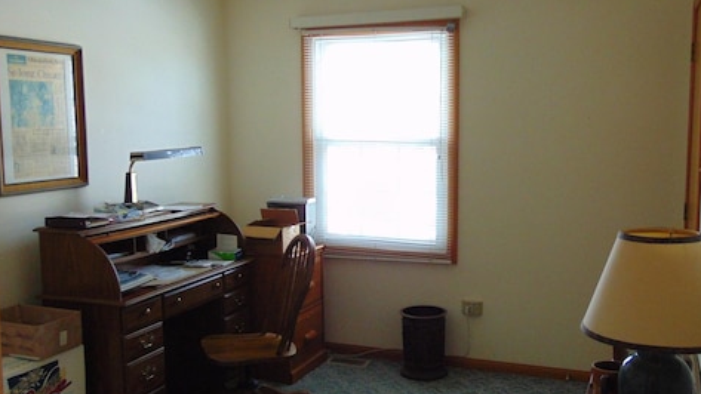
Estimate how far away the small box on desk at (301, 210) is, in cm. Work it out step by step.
Edges: (266, 205), (316, 205)
Real span ≈ 30.5 cm
Span in pixels = 316 - 266 = 50 px
Focal length ≈ 700 px
Distance = focal length * real span / span in pixels = 700 * 30.5 / 50 = 427.0 cm
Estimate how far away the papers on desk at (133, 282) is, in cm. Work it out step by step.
Edges: (118, 278), (155, 278)
Real span ≈ 17.2 cm
Span in pixels = 155 - 118 = 37 px
Distance = focal length * real span / span in pixels = 700 * 17.2 / 37 = 325.4 cm
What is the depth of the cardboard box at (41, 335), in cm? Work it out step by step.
Edges: (0, 333), (82, 333)
Real span ≈ 33.7 cm
Span in pixels = 82 - 0 = 82 px
Distance = focal length * real span / span in pixels = 700 * 33.7 / 82 = 287.7 cm
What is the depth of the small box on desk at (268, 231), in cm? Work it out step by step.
Edges: (242, 229), (302, 230)
Real span ≈ 34.4 cm
Span in pixels = sqrt((302 - 242)^2 + (230 - 229)^2) = 60 px
Distance = focal length * real span / span in pixels = 700 * 34.4 / 60 = 401.3 cm
